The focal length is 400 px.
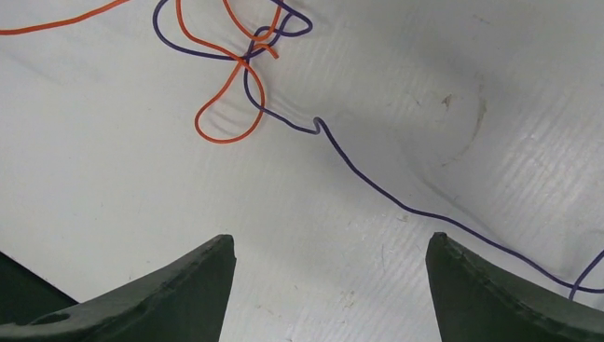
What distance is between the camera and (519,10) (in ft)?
0.538

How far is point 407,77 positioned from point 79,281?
258mm

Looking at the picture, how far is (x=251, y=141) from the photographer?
0.219 metres

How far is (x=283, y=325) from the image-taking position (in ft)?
0.780

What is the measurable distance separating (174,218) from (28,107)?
0.119 meters

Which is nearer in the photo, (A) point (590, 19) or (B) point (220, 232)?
(A) point (590, 19)

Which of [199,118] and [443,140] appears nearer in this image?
[443,140]

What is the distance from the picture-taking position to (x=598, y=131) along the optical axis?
163 mm

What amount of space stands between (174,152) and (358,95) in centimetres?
11.2

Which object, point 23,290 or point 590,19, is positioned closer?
point 590,19

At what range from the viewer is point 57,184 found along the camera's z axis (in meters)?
0.273

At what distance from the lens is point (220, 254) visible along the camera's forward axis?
129 mm

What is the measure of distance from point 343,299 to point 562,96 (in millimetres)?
148

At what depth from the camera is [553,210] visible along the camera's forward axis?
175 mm

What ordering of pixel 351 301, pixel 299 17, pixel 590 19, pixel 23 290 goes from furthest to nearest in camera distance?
pixel 23 290, pixel 351 301, pixel 299 17, pixel 590 19

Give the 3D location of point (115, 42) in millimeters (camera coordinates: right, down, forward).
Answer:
(-104, -71, 234)

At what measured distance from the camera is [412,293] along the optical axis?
206 mm

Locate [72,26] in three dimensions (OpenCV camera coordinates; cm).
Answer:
(-13.1, -8.2, 24.1)

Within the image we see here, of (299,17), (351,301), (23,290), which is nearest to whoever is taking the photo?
(299,17)

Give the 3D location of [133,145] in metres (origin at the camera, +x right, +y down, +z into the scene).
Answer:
(-0.100, -0.015, 0.245)

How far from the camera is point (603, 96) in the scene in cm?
16.0

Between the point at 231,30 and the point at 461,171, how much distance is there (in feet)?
0.440

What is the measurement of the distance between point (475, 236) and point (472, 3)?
10.6cm
